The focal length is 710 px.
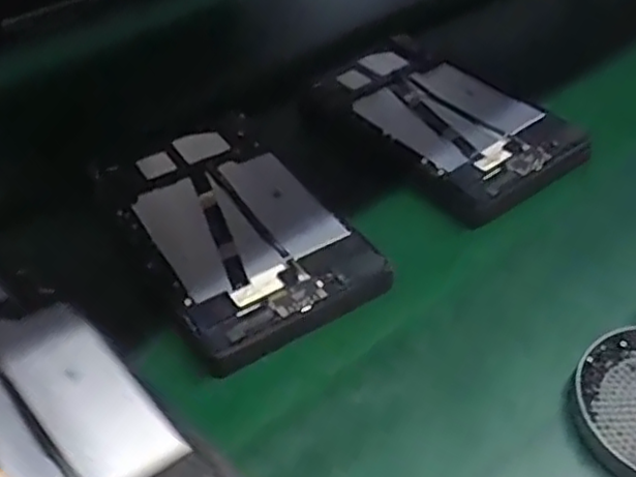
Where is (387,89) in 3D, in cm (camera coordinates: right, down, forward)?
(7.0, -15.0, 72.2)

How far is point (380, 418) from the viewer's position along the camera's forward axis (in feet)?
1.513

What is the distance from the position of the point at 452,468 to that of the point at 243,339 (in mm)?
159

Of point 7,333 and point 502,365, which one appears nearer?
point 7,333

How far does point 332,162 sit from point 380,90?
113 mm

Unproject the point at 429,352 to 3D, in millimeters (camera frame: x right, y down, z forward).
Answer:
(79, 80, 502)

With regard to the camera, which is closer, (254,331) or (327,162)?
(254,331)

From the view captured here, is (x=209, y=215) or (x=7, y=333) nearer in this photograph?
(x=7, y=333)

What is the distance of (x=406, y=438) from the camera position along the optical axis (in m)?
0.455

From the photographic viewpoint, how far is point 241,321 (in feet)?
1.631

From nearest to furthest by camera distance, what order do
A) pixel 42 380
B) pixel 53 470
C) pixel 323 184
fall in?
pixel 53 470
pixel 42 380
pixel 323 184

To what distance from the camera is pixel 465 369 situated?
0.498 metres

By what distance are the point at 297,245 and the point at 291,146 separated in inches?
5.53

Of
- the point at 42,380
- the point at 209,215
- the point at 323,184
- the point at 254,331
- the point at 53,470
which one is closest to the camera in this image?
the point at 53,470

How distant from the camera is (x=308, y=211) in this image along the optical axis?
1.929ft

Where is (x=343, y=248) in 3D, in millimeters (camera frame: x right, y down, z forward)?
(19, 8, 537)

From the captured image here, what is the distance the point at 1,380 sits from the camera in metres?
0.398

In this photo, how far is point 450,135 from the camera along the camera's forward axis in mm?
657

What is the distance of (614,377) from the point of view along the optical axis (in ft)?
1.481

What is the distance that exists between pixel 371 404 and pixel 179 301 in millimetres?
158

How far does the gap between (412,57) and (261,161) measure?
0.821ft

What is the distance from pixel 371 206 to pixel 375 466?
0.263 m

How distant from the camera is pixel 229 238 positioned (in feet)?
1.855
